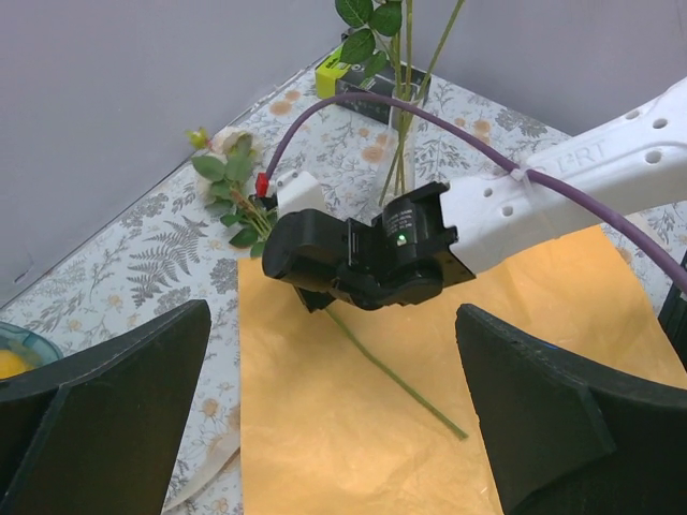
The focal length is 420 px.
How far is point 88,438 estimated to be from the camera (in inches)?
3.07

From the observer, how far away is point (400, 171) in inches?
22.03

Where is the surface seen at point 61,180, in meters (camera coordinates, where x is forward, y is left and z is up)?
(0.564, 0.370, 0.109)

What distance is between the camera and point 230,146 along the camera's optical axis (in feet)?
2.110

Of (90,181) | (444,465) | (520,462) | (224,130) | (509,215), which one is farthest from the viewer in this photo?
(224,130)

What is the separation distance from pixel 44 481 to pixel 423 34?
0.904 meters

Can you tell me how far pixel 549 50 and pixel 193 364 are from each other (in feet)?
2.555

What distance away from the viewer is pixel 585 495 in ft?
0.240

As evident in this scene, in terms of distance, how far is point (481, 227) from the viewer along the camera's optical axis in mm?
298

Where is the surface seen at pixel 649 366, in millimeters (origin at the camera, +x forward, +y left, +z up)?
(505, -383, -128)

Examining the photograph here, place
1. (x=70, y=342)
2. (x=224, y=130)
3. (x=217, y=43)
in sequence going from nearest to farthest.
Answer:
(x=70, y=342) < (x=217, y=43) < (x=224, y=130)

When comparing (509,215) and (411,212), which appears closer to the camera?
(509,215)

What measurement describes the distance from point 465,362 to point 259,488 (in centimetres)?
39.4

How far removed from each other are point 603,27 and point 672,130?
1.682 feet

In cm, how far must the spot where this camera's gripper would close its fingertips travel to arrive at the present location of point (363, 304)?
23.9

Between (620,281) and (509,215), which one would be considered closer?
(509,215)

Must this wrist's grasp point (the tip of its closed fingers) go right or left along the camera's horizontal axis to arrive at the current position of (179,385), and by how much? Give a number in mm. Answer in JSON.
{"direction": "left", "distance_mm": 44}

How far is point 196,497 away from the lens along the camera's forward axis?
1.476 ft

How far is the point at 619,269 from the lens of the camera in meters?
0.575

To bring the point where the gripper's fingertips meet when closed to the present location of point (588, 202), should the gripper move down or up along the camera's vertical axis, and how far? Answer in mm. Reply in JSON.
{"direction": "up", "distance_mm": 54}

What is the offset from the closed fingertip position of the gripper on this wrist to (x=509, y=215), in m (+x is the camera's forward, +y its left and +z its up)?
(0.143, -0.123, 0.050)

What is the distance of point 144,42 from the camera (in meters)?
0.559

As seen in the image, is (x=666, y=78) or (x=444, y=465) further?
(x=666, y=78)

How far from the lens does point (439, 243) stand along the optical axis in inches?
12.39

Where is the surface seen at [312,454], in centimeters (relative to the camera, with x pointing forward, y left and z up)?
(46.7, 2.5, -21.5)

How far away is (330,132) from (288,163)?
10.0 centimetres

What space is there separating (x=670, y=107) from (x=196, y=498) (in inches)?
20.84
